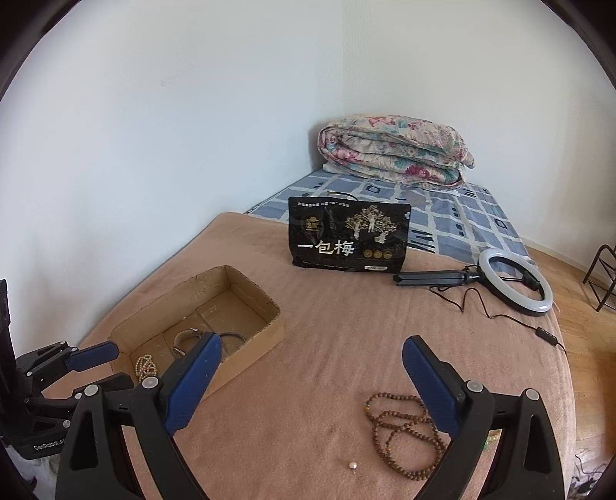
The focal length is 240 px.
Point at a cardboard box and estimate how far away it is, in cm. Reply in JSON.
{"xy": [219, 301], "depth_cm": 41.3}
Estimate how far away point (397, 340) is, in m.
0.350
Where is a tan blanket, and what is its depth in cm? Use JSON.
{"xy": [283, 431], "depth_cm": 24.2}
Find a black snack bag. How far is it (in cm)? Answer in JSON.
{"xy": [332, 233], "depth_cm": 46.2}
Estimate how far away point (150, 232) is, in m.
0.474
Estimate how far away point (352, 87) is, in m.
1.188
